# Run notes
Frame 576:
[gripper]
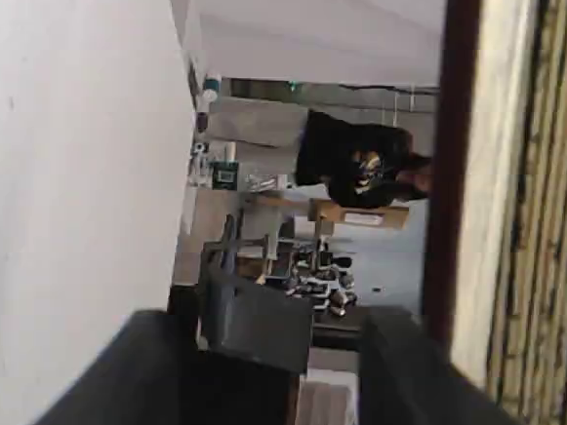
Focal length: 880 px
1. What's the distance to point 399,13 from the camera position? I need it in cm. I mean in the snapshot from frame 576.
263.6 cm
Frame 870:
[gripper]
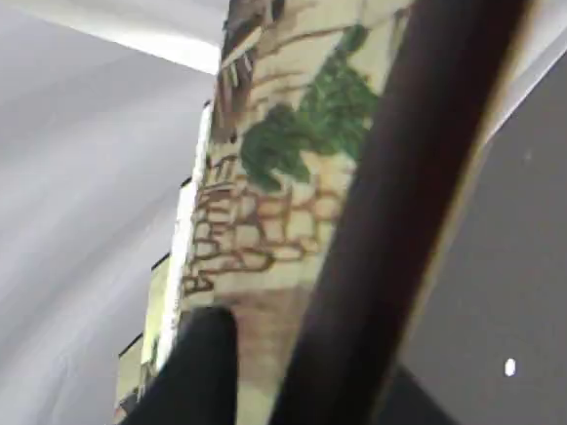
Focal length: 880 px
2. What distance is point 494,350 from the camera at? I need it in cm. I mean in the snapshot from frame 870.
366.6 cm
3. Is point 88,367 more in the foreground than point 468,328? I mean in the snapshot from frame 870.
Yes
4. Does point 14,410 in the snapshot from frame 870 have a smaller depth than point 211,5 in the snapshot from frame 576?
Yes
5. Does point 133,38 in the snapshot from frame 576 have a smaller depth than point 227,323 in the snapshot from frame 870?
No
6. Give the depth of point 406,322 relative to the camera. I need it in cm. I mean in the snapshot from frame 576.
11.3 cm
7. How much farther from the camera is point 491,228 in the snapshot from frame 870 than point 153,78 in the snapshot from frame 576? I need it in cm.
300.5 cm
